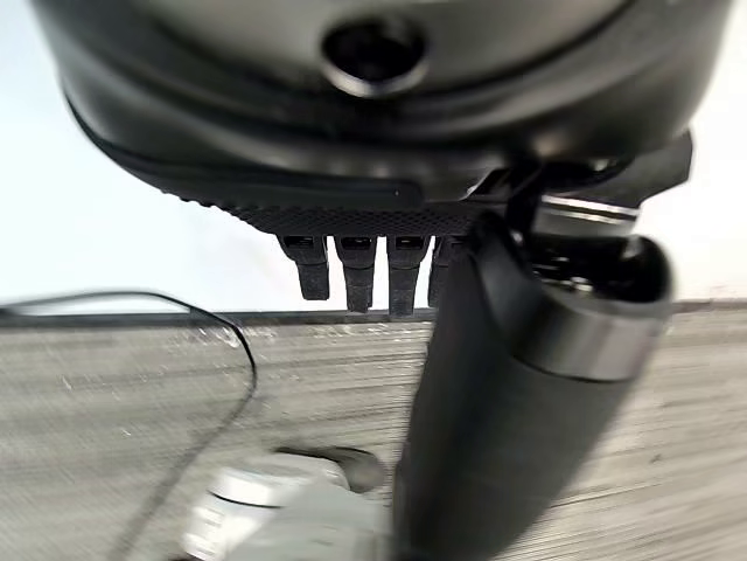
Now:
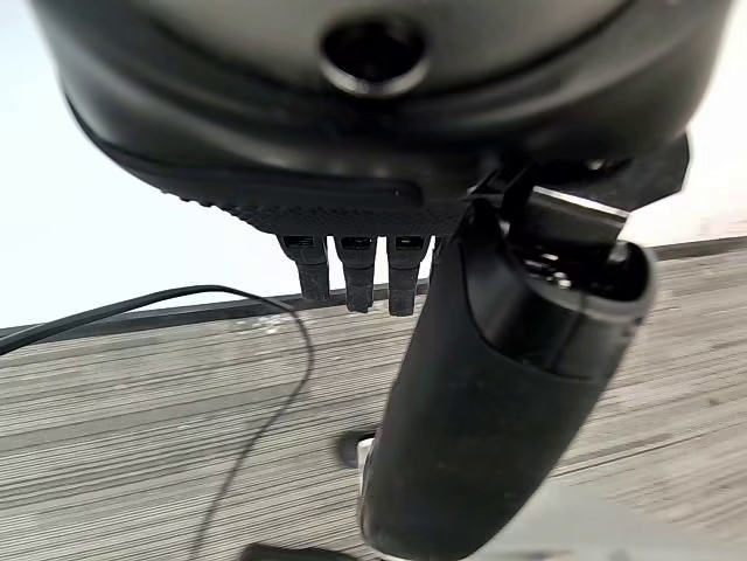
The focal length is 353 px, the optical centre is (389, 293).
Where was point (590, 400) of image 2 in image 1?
on the gripper
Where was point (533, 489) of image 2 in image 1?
on the gripper
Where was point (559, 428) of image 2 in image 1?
on the gripper
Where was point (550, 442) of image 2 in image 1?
on the gripper
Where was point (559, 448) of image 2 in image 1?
on the gripper
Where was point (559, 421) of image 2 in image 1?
on the gripper
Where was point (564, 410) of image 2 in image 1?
on the gripper
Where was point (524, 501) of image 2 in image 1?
on the gripper
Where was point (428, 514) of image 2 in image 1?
on the gripper
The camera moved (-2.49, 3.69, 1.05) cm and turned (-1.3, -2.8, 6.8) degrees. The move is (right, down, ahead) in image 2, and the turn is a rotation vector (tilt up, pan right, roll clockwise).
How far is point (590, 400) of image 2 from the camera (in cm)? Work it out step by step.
Same point in image 1: it moves with the camera, so can't triangulate
Depth by eye ≈ 6.5 cm
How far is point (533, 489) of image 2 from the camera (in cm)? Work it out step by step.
Same point in image 1: it moves with the camera, so can't triangulate
Depth by eye ≈ 7.8 cm
